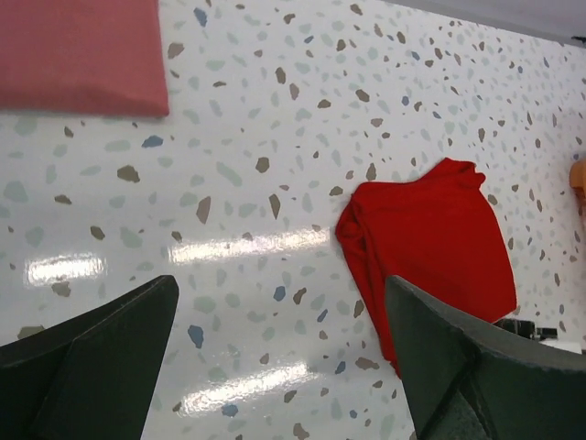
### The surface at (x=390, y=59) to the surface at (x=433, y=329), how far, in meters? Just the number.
0.476

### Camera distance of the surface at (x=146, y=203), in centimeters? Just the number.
32.3

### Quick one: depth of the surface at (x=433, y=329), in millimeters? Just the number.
96

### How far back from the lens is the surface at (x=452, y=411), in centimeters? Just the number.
8.5

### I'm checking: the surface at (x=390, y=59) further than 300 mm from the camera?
Yep

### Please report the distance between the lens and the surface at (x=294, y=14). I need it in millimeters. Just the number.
433

